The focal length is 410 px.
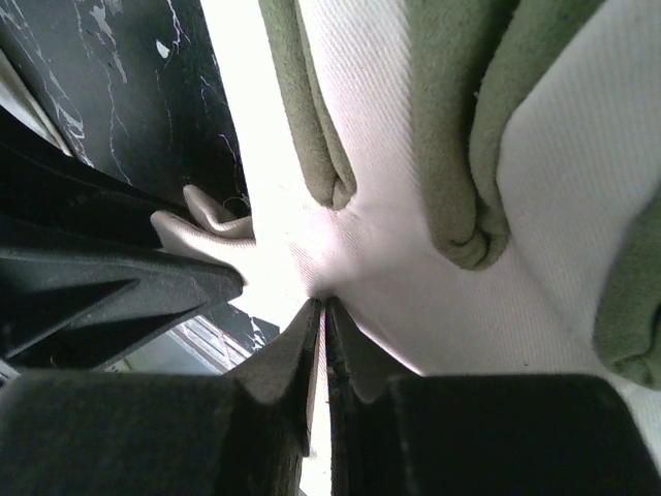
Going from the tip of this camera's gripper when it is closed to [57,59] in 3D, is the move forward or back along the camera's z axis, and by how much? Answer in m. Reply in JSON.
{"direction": "forward", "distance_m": 0.027}

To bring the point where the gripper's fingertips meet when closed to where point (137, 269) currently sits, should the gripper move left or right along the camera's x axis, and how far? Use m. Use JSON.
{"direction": "left", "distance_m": 0.062}

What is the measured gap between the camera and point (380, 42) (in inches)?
2.43

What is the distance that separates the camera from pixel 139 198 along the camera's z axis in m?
0.159

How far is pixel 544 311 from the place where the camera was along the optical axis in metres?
0.082

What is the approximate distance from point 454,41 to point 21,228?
13.2 centimetres

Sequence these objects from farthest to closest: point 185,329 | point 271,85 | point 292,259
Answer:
point 185,329 > point 292,259 > point 271,85

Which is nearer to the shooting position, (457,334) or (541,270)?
(541,270)

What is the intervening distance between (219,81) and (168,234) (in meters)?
0.059

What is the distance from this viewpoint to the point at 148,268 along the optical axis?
0.134m

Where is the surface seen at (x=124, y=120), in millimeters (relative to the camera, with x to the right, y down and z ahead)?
(-90, -58, 175)

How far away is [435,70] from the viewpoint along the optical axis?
0.059 meters

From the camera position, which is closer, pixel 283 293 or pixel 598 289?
pixel 598 289

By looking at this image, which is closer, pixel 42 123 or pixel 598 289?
pixel 598 289

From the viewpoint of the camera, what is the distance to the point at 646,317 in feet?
0.211

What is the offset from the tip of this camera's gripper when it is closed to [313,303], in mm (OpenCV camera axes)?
(-3, -3, -15)

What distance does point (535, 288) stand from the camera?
7.9 centimetres

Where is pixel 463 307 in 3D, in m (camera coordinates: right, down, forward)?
(0.032, 0.013, 0.097)

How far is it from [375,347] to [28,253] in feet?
0.345

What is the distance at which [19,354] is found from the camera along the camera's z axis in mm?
137

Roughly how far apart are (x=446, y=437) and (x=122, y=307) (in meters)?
0.141

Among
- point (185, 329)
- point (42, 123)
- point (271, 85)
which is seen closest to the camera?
point (271, 85)

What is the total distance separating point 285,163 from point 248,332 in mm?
172

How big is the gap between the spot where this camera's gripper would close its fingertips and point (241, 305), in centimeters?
4.2

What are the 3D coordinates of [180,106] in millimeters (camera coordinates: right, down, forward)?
(-54, -52, 144)

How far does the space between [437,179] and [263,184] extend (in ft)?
0.183

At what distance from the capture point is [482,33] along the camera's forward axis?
5.4 centimetres
